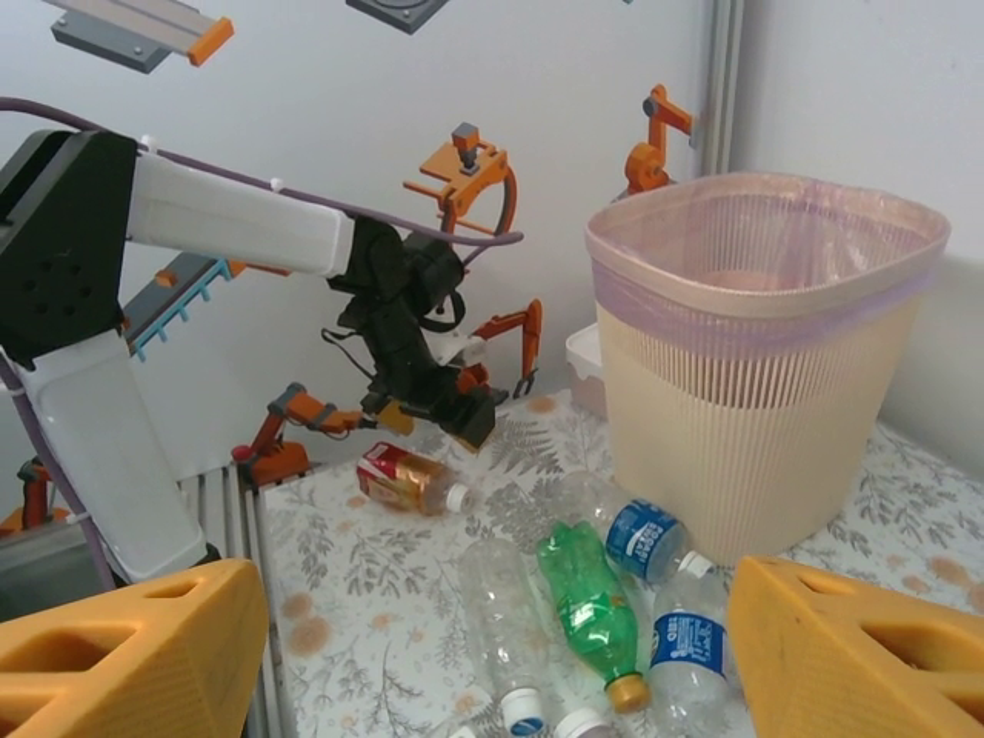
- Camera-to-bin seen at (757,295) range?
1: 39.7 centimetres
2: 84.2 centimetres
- 1
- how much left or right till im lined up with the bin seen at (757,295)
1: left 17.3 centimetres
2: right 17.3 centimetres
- 2
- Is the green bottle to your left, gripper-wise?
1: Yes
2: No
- 2
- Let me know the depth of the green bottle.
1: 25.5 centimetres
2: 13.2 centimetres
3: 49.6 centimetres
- 3
